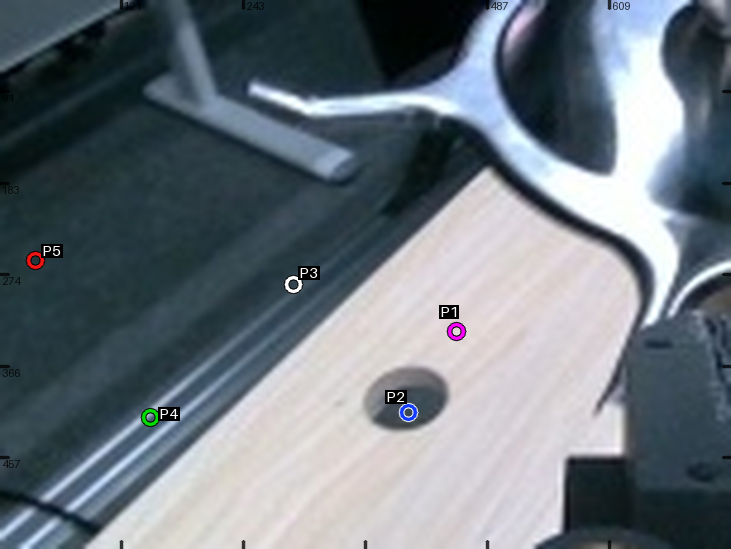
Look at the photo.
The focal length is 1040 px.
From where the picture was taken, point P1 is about 2.2 ft away.
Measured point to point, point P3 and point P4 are 1.0 ft apart.
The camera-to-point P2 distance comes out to 2.0 ft.
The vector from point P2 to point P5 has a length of 4.6 ft.
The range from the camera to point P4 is 5.3 ft.
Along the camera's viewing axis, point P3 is 5.8 ft out.
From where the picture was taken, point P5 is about 6.3 ft away.
